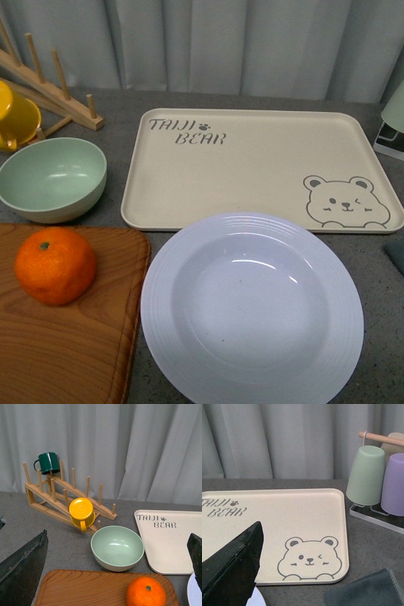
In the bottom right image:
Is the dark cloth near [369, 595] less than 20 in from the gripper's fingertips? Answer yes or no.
Yes.
